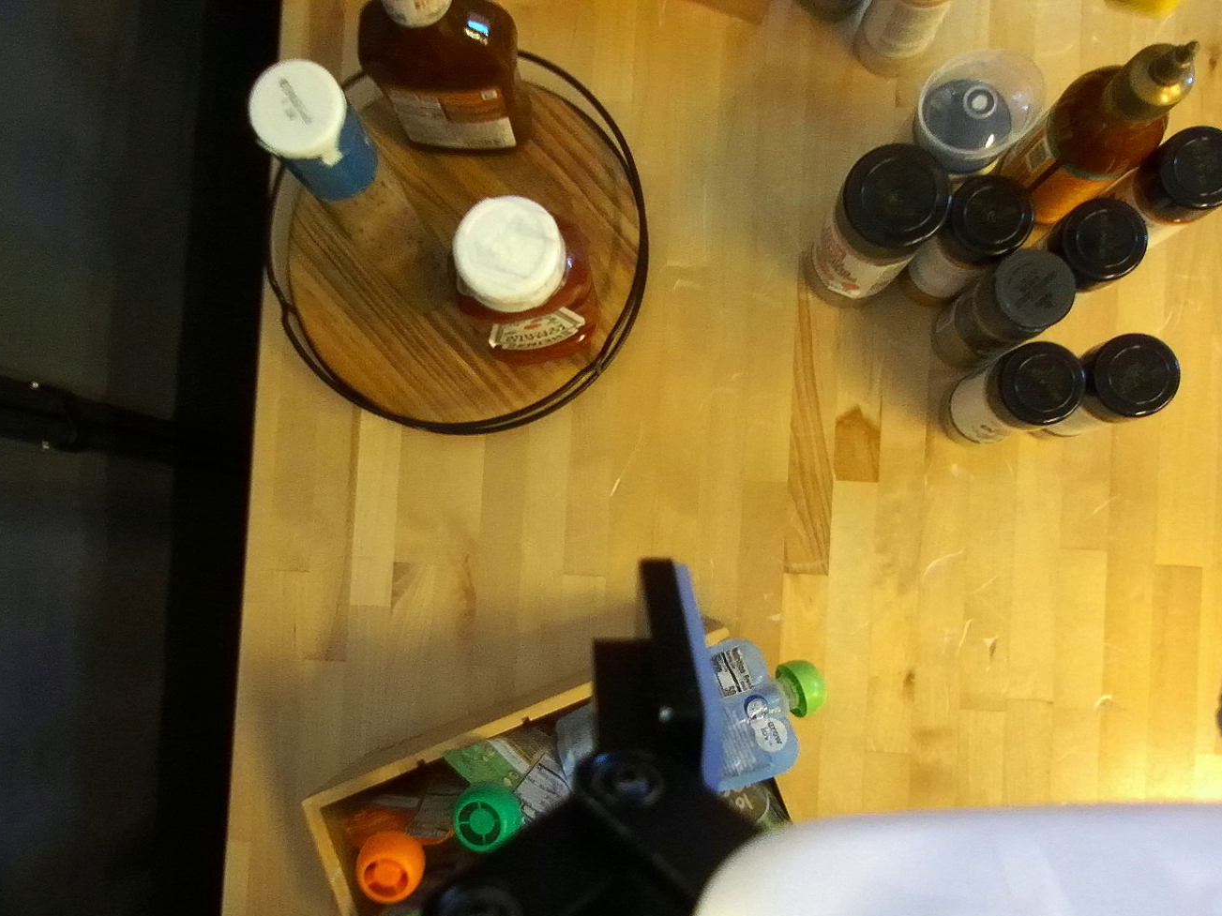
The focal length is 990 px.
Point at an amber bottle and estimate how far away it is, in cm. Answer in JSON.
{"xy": [439, 43], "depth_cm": 49.6}
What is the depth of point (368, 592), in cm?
65.4
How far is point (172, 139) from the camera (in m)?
0.848
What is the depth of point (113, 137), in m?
0.768
